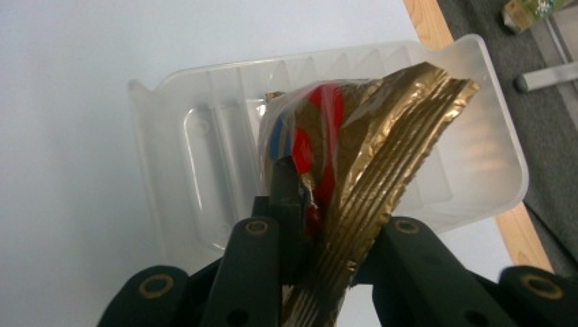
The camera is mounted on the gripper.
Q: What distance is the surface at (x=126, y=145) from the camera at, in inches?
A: 9.5 inches
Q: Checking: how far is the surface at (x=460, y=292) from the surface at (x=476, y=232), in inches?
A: 11.4 inches
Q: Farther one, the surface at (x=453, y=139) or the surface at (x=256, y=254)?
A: the surface at (x=453, y=139)
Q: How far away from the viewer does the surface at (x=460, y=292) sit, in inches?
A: 2.1 inches
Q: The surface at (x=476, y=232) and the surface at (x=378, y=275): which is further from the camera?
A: the surface at (x=476, y=232)
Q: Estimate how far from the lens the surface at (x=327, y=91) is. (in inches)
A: 3.6 inches
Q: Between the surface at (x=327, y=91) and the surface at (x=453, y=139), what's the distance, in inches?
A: 7.8 inches
